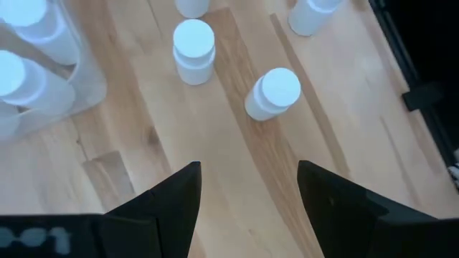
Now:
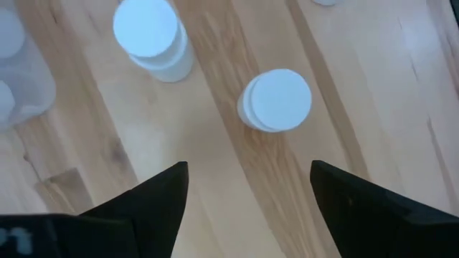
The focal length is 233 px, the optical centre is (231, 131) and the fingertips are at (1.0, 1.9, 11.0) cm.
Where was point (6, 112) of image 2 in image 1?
[67, 105]
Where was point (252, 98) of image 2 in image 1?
[261, 87]
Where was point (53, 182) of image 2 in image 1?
[98, 161]
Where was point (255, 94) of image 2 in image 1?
[264, 84]
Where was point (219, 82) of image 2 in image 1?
[231, 85]
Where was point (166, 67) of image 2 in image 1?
[200, 68]
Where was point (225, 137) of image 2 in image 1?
[236, 126]
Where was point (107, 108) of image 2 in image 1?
[146, 104]
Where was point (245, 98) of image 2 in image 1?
[255, 90]
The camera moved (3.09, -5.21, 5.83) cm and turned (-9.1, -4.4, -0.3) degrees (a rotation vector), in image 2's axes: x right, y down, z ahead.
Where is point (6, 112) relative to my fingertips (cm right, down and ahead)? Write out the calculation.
Match in image 1: (67, 105)
Lens distortion: small
Without the rotation = (67, 105) rotated by (9.1, 4.4, 0.3) degrees = (88, 68)
Parallax in x = 88 - 6 = 82 px
Pixels from centre = 88 - 231 = -143 px
Depth = (focal length * move right - pixels from centre * move ahead) / parallax = (233 * 3.09 - (-143) * 5.83) / 82 = (719.97 - (-833.69)) / 82 = 1553.66 / 82 = 18.9 cm
Right of the camera ≈ -18.4 cm
Down from the camera ≈ -1.6 cm
From the fingertips = (right, down, depth) - fingertips = (-18.4, -1.6, 18.9) - (1.0, 1.9, 11.0) = (-19.4, -3.5, 7.9) cm
Between the fingers? no
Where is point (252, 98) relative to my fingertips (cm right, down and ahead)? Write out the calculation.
Match in image 1: (261, 87)
Lens distortion: small
Without the rotation = (261, 87) rotated by (9.1, 4.4, 0.3) degrees = (282, 46)
Parallax in y = 46 - 98 = -52 px
Pixels from centre = 46 - 131 = -85 px
Depth = (focal length * move down - pixels from centre * move ahead) / parallax = (233 * (-5.21) - (-85) * 5.83) / (-52) = (-1213.93 - (-495.55)) / (-52) = -718.38 / (-52) = 13.8 cm
Right of the camera = (x - centre x) * depth / focal length = (252 - 231) * 13.8 / 233 = 1.2 cm
Down from the camera = (y - centre y) * depth / focal length = (98 - 131) * 13.8 / 233 = -2.0 cm
From the fingertips = (right, down, depth) - fingertips = (1.2, -2.0, 13.8) - (1.0, 1.9, 11.0) = (0.2, -3.9, 2.8) cm
Between the fingers? no
